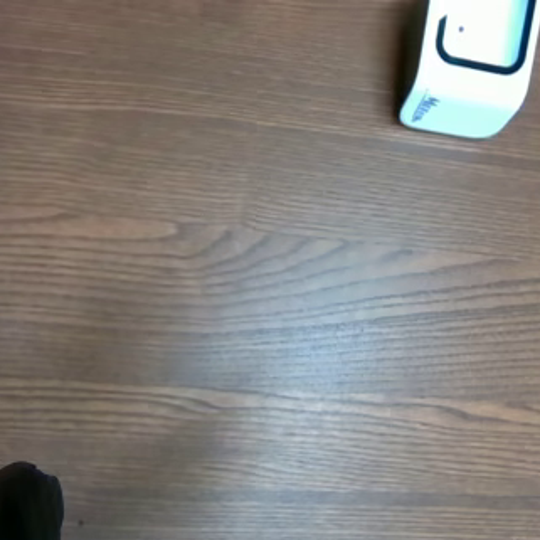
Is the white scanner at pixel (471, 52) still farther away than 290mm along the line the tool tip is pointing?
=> yes
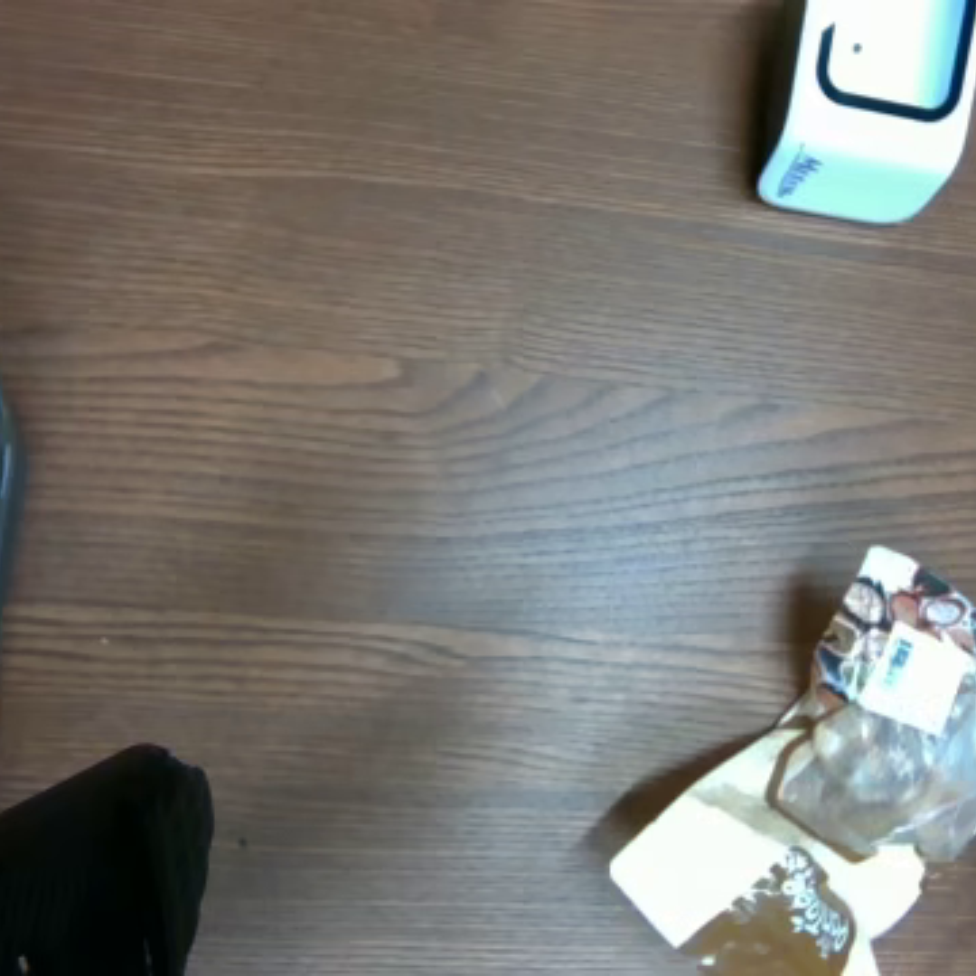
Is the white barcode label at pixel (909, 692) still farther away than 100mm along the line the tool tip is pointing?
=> yes
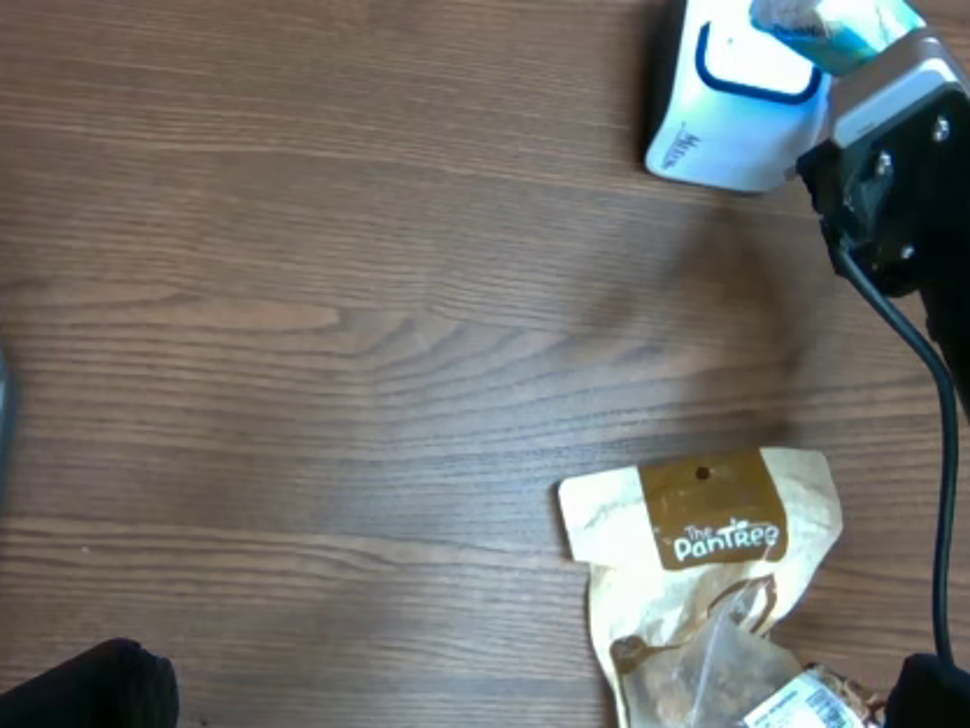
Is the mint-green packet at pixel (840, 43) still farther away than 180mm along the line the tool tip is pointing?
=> yes
